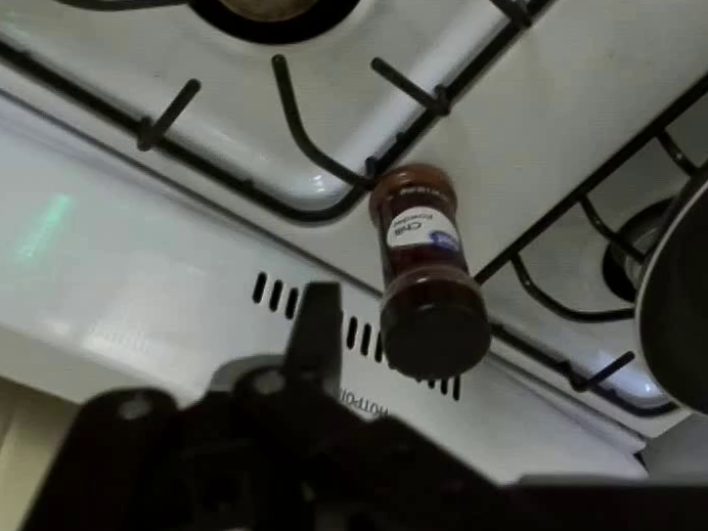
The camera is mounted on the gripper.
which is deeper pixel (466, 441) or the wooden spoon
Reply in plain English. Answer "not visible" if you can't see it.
not visible
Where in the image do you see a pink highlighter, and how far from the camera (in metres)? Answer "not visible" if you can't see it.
not visible
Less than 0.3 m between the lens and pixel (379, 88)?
nope
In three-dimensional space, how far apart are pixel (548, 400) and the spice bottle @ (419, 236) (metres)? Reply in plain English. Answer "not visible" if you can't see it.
That's roughly 0.244 m.
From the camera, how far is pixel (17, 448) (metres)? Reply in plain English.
Estimated at 0.393 m.
